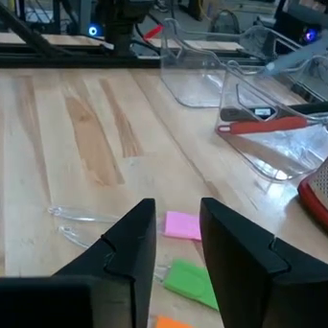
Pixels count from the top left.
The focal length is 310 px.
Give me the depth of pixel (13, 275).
About 10.8 inches from the camera.
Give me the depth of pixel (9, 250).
About 11.0 inches from the camera.
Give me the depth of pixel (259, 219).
About 14.6 inches from the camera.
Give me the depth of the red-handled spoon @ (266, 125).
About 19.0 inches from the camera.
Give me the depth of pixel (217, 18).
About 139.6 inches from the camera.
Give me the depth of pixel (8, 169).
About 14.1 inches from the camera.
